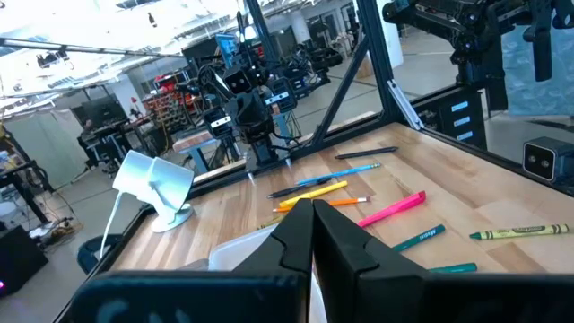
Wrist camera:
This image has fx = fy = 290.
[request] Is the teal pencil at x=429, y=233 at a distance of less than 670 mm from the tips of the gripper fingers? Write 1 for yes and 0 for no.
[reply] 1
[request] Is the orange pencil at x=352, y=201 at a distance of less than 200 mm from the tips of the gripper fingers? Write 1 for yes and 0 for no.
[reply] 0
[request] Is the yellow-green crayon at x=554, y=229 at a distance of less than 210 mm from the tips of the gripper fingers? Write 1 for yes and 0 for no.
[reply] 0
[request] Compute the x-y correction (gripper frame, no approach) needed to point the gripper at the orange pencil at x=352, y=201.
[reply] right: 96 mm, then down: 174 mm
